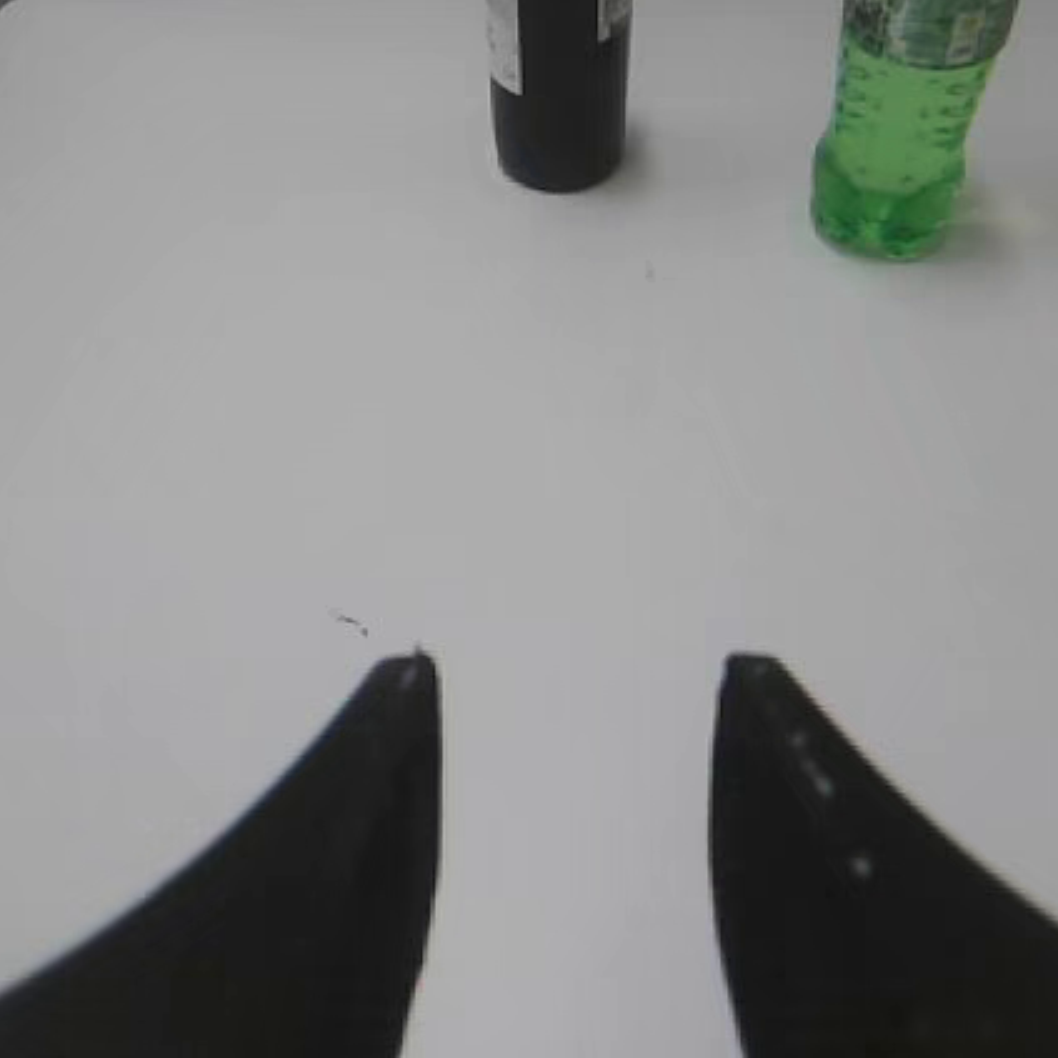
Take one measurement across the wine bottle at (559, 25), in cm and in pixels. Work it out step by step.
Real span ≈ 5.6 cm
Opposite edges: (488, 25), (629, 25)
Apparent span = 629 - 488 = 141 px
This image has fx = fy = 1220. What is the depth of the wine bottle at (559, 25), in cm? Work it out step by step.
Distance from the camera = focal length · real span / apparent span = 1220 · 5.6 / 141 = 48.5 cm
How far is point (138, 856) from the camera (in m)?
0.326
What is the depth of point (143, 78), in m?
0.574
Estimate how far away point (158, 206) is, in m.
0.511
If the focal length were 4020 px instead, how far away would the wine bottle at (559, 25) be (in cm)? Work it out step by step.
Distance from the camera = focal length · real span / apparent span = 4020 · 5.6 / 141 = 159.7 cm
